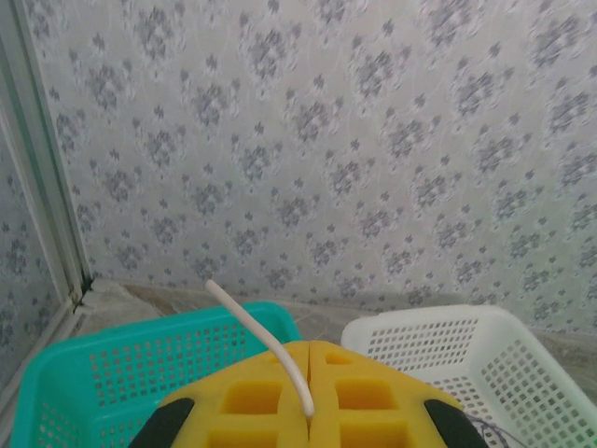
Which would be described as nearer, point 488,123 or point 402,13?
point 402,13

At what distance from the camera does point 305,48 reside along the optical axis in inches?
14.87

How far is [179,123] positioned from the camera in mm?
427

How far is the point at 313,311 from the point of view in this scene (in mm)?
589

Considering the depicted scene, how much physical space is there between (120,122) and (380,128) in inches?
11.99

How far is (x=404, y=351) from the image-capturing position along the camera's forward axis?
48.3 centimetres

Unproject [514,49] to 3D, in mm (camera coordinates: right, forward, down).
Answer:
(221, 378, -183)

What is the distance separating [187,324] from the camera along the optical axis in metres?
0.401

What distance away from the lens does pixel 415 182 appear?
0.474m

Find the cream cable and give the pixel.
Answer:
(256, 329)

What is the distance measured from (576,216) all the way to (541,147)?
5.36 inches

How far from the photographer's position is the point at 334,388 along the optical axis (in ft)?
0.223

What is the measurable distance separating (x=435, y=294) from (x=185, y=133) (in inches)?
17.89

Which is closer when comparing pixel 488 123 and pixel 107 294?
pixel 488 123

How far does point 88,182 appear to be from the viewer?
1.560 feet

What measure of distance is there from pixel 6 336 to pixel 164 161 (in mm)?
290

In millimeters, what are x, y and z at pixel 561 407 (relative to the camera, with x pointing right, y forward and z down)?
(303, 425, 215)

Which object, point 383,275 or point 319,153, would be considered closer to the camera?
point 319,153
